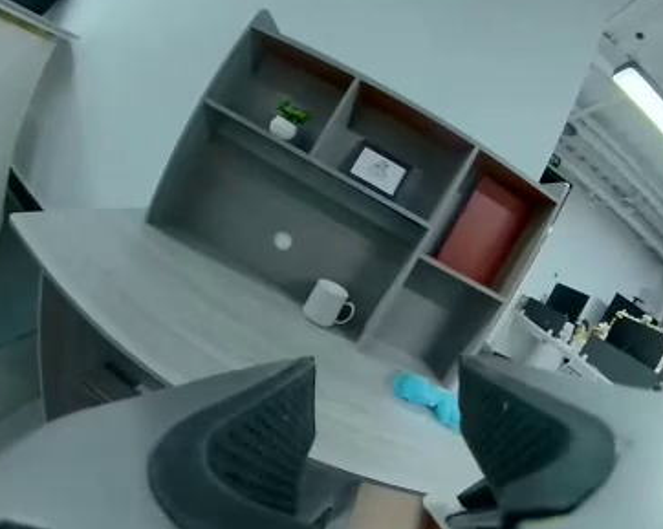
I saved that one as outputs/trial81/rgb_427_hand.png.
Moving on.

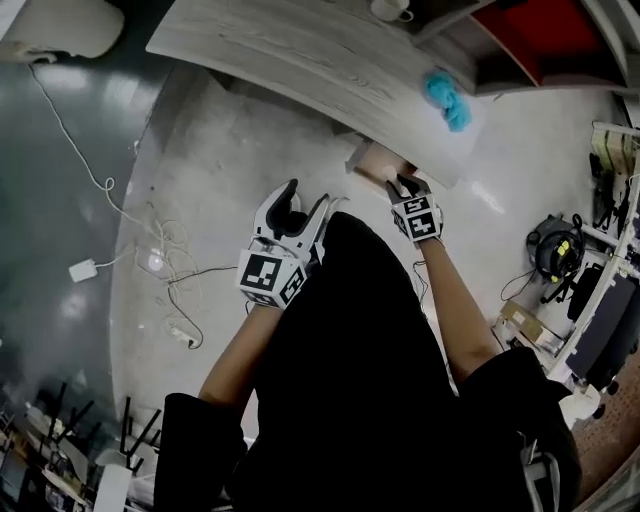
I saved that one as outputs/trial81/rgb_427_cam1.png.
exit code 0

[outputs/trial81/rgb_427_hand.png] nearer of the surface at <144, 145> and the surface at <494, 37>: surface at <494, 37>
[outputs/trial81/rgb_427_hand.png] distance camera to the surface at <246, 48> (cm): 57.3
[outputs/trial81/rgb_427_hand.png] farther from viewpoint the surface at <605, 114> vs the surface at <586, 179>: surface at <586, 179>
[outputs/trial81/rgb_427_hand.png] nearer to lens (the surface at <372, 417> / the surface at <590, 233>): surface at <372, 417>
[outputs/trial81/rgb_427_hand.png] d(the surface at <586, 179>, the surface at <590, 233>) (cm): 89.2
